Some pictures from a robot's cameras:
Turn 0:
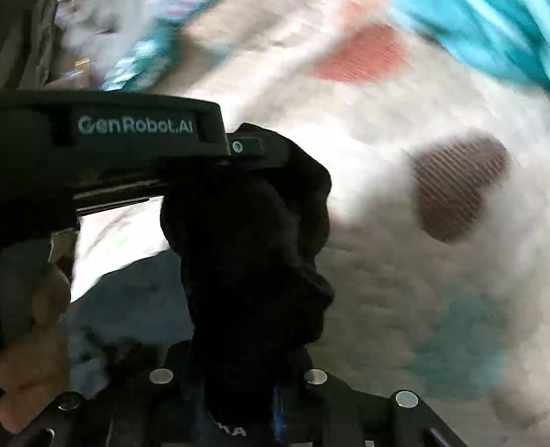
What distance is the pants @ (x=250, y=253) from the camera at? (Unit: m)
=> 0.091
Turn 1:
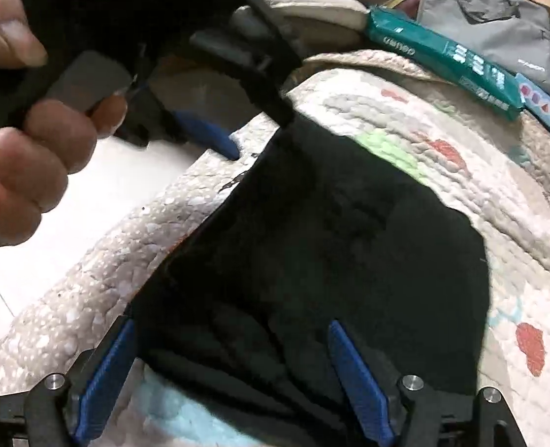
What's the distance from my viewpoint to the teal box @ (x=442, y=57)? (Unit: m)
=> 0.415
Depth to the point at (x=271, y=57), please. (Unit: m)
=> 0.127
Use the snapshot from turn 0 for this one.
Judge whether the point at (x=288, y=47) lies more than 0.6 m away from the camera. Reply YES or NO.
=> NO
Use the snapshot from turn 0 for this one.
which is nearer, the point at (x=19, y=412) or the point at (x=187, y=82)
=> point at (x=19, y=412)
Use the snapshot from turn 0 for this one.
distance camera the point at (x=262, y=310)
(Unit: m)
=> 0.086
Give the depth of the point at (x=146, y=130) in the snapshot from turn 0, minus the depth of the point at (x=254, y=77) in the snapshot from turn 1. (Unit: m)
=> -0.071
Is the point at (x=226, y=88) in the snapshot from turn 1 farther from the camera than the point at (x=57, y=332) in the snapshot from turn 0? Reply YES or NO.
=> YES
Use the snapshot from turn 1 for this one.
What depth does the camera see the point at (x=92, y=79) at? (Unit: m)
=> 0.073
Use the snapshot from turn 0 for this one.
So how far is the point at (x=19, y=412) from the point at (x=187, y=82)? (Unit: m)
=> 0.535
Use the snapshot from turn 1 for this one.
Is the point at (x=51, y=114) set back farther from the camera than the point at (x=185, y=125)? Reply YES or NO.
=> NO
